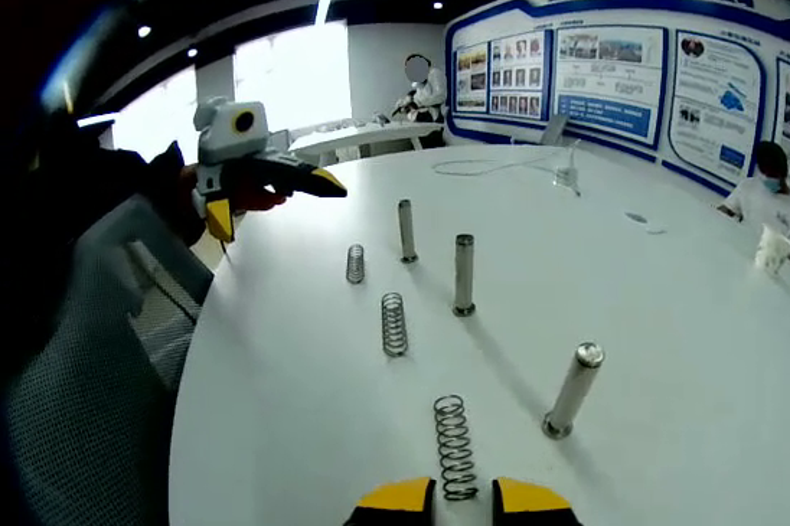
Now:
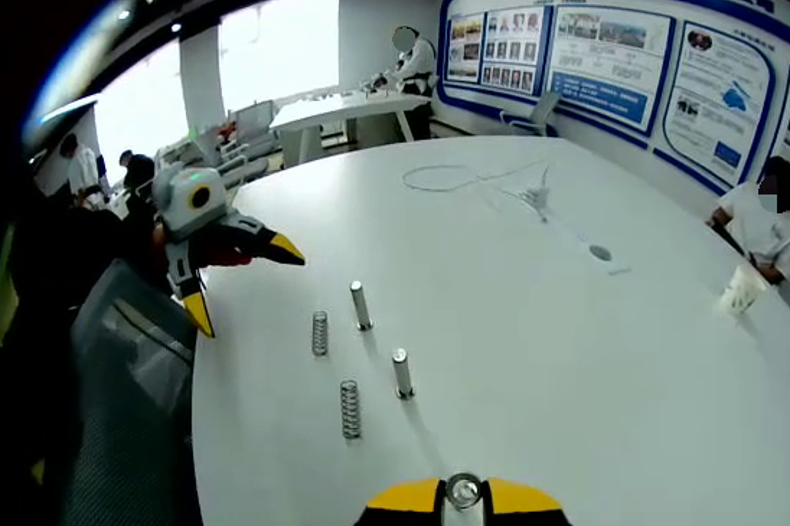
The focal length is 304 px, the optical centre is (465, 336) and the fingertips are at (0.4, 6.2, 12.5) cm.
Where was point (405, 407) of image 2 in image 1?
[463, 323]
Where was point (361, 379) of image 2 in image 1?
[405, 302]
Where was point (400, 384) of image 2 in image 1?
[456, 301]
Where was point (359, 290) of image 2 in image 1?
[407, 206]
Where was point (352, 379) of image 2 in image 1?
[395, 300]
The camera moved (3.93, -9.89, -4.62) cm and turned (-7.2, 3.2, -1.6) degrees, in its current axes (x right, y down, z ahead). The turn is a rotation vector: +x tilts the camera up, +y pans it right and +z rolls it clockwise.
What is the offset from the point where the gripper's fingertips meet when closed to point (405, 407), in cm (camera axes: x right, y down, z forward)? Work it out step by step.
Same point in image 1: (463, 323)
Lens distortion: small
With the camera's turn undone = (463, 323) rotated by (7.2, -3.2, 1.6) degrees = (447, 284)
Disparity in y = 284 − 407 = -123 px
Pixels from centre = 284 − 336 = -52 px
Depth = (focal length × move down − pixels from centre × move ahead) / disparity = (304 × (-9.89) − (-52) × (-4.62)) / (-123) = (-3006.56 − 240.24) / (-123) = -3246.8 / (-123) = 26.4 cm
Right of the camera ≈ -5.3 cm
Down from the camera ≈ 6.3 cm
Offset = (right, down, depth) − fingertips = (-5.3, 6.3, 26.4) − (0.4, 6.2, 12.5) = (-5.7, 0.1, 13.9) cm
Between the fingers? no
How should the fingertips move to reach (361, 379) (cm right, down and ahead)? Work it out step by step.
Same point in image 1: (405, 302)
Lens distortion: small
With the camera's turn undone = (405, 302) rotated by (7.2, -3.2, 1.6) degrees = (387, 260)
Disparity in y = 260 − 379 = -119 px
Pixels from centre = 260 − 336 = -76 px
Depth = (focal length × move down − pixels from centre × move ahead) / disparity = (304 × (-9.89) − (-76) × (-4.62)) / (-119) = (-3006.56 − 351.12) / (-119) = -3357.68 / (-119) = 28.2 cm
Right of the camera ≈ -10.2 cm
Down from the camera ≈ 4.2 cm
Offset = (right, down, depth) − fingertips = (-10.2, 4.2, 28.2) − (0.4, 6.2, 12.5) = (-10.6, -2.0, 15.7) cm
Between the fingers? no
